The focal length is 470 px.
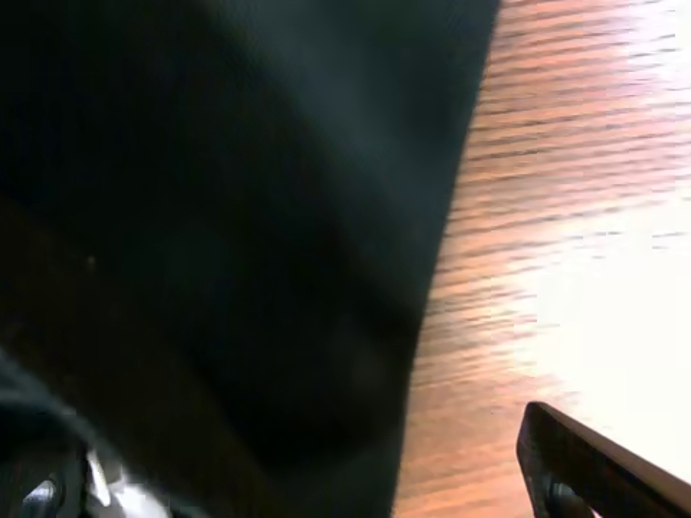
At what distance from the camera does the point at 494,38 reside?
3.76 inches

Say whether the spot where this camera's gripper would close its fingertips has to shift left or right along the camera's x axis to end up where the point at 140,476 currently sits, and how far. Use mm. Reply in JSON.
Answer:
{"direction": "left", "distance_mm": 36}

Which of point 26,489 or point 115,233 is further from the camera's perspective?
point 115,233

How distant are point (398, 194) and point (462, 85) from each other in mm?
25

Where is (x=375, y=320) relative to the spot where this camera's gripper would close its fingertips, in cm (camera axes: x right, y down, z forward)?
(1.5, -2.0, 1.6)

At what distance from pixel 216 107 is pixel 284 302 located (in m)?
0.04

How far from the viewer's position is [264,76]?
0.09 m

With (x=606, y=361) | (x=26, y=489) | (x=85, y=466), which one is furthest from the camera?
(x=606, y=361)

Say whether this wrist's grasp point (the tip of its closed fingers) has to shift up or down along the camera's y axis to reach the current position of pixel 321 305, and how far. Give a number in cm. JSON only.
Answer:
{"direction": "up", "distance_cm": 2.3}

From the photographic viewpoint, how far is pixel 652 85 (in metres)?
0.11

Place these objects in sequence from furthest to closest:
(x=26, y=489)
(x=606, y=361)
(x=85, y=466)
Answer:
(x=606, y=361), (x=85, y=466), (x=26, y=489)

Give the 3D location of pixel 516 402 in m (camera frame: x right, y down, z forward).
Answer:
(0.045, 0.038, 0.127)

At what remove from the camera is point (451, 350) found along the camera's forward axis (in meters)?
0.12

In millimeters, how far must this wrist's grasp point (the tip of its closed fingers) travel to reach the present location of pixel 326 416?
23

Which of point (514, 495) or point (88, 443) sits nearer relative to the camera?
point (88, 443)

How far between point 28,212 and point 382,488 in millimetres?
110

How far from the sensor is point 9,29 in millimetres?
79

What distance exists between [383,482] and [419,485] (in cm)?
1.1

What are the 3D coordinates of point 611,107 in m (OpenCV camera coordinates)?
(0.057, -0.033, 0.106)

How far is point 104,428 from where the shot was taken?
9.5 cm

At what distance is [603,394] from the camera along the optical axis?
0.435 feet

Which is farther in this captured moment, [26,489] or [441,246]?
[441,246]

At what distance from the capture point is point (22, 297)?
0.09m

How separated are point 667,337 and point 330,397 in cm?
9.2

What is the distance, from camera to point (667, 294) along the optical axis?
0.413ft

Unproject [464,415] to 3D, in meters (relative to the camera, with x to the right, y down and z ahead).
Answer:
(0.031, 0.041, 0.125)
